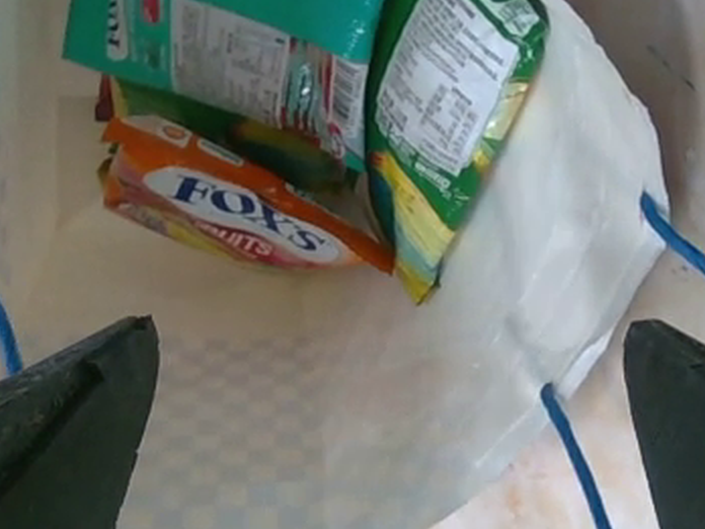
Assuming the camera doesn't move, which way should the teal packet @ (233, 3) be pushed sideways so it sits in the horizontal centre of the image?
right
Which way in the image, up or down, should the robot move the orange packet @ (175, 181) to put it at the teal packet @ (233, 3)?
up
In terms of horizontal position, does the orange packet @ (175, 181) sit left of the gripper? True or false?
True
